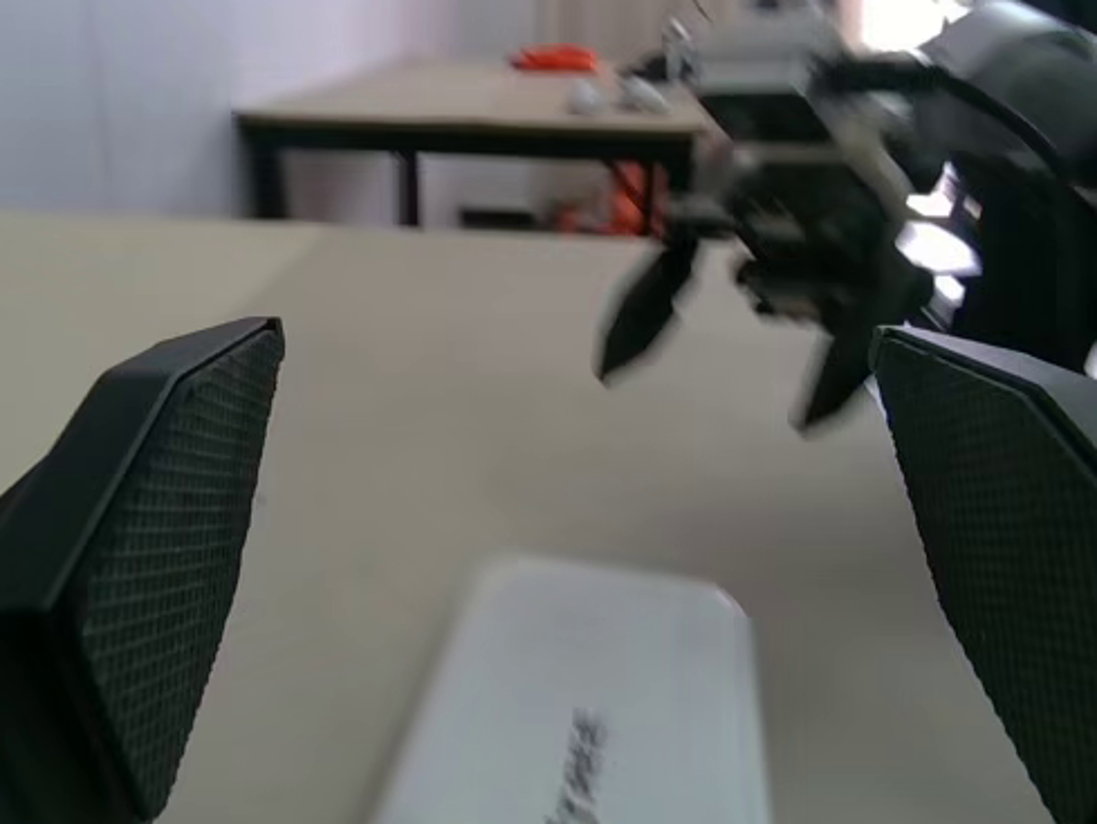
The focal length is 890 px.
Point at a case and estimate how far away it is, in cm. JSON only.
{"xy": [586, 699], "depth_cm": 26.6}
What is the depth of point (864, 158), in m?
0.288
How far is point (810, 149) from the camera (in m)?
0.293
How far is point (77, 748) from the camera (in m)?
0.062
